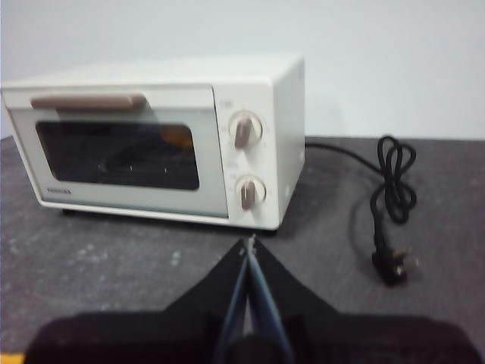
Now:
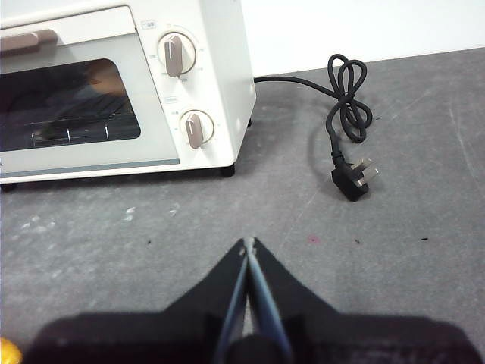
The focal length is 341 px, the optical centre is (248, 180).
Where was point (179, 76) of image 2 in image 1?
[243, 147]
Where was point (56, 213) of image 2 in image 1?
[109, 245]
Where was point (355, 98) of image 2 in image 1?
[401, 178]
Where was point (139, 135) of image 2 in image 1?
[196, 188]
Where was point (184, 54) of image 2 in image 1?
[252, 133]
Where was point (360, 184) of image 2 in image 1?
[399, 273]
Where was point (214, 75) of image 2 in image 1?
[274, 150]
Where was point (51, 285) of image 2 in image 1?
hidden
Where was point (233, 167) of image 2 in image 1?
[276, 230]
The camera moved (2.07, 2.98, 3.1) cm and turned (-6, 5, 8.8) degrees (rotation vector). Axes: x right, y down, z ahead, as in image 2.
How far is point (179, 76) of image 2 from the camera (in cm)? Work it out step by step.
Match in image 1: (243, 147)
Lens distortion: small
With the camera's turn undone = (243, 147) rotated by (6, -5, -8.8) degrees = (205, 114)
Disparity in y = 114 - 76 = 38 px
Pixels from centre = 114 - 180 = -66 px
Depth = (focal length × move down - pixels from centre × move ahead) / disparity = (341 × 2.98 - (-66) × 3.1) / 38 = (1016.18 - (-204.6)) / 38 = 1220.78 / 38 = 32.1 cm
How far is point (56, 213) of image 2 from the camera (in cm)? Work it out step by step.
Match in image 1: (109, 245)
Lens distortion: small
With the camera's turn undone = (109, 245) rotated by (6, -5, -8.8) degrees = (85, 234)
Disparity in x = 85 - 56 = 29 px
Pixels from centre = 85 - 248 = -163 px
Depth = (focal length × move right - pixels from centre × move ahead) / disparity = (341 × 2.07 - (-163) × 3.1) / 29 = (705.87 - (-505.3)) / 29 = 1211.17 / 29 = 41.8 cm
